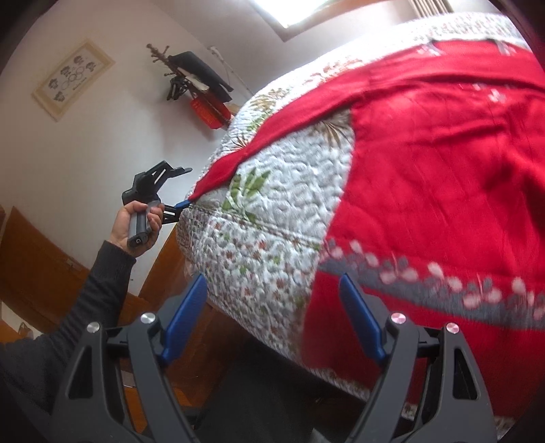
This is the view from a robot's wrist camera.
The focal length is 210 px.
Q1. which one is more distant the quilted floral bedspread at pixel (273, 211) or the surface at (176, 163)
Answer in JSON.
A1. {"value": "surface at (176, 163)"}

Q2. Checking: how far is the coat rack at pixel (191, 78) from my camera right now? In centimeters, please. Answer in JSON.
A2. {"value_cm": 154.6}

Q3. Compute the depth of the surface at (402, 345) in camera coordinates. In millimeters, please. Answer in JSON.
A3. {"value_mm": 57}

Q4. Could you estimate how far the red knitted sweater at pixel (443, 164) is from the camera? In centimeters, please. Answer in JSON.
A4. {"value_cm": 14.5}

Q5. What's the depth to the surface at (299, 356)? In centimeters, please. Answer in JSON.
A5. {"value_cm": 22.0}

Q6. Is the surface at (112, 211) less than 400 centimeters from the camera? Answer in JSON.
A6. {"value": true}

